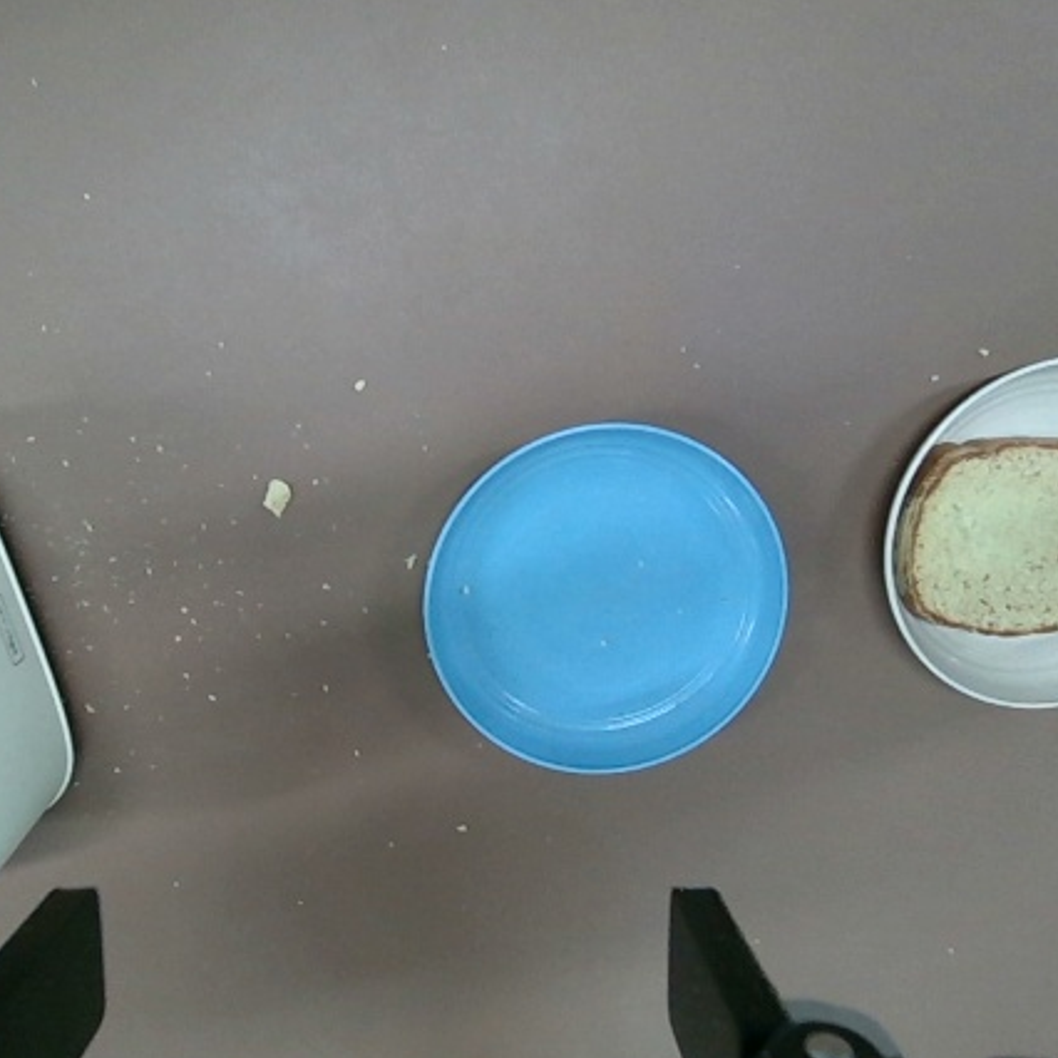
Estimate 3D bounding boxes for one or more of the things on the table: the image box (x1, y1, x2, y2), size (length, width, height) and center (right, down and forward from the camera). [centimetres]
- blue plate: [425, 425, 787, 772]; [19.4, 19.2, 1.6]; [4.2, 4.1, 54.1] cm

